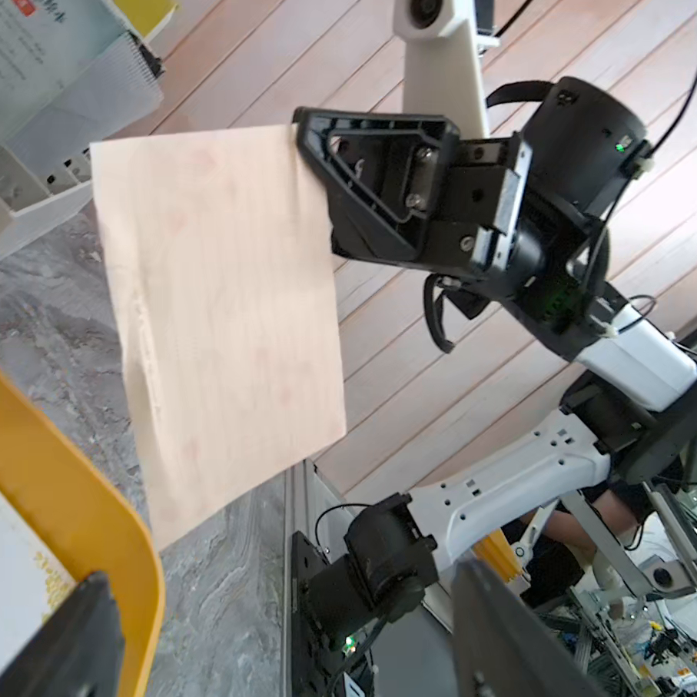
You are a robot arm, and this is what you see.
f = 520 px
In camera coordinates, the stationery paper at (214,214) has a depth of 19 centimetres.
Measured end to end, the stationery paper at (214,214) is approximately 14 centimetres.
